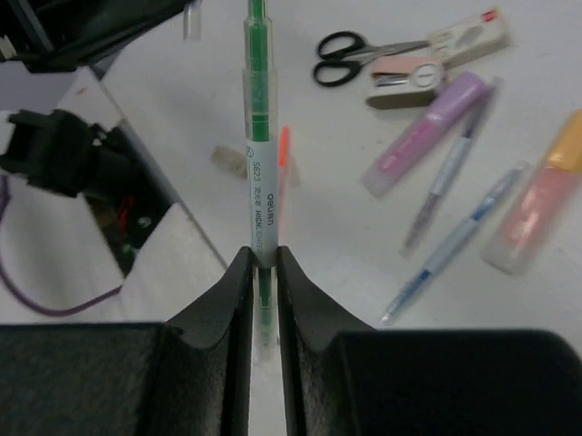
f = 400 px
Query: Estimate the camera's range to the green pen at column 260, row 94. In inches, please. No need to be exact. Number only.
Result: 4
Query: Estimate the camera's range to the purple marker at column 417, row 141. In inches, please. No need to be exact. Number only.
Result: 12
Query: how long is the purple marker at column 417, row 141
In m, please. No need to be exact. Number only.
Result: 0.12
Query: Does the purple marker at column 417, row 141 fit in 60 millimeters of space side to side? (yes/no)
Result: Yes
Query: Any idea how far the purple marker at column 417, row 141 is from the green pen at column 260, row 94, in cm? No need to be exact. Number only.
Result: 23
